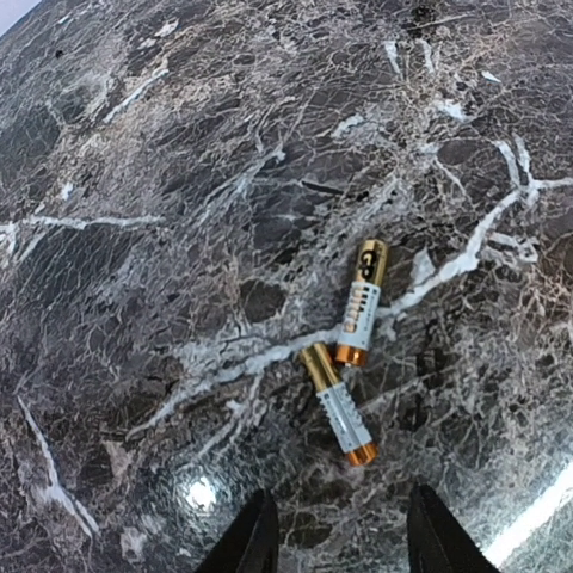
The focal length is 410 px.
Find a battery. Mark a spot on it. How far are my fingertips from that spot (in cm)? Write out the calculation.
Where the fingertips would meet: at (343, 504), depth ≈ 9.2 cm
Battery: at (352, 436), depth ≈ 12.5 cm
Forward = object depth − fingertip depth = 12.5 − 9.2 = 3.3 cm
Right of the fingertips ≈ 0.4 cm
Down from the fingertips ≈ -0.7 cm
Distance = √(forward² + right² + down²) = √(3.3² + 0.4² + (-0.7)²) = 3.4 cm
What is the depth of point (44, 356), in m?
0.147
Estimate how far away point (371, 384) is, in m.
0.137
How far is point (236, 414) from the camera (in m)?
0.137
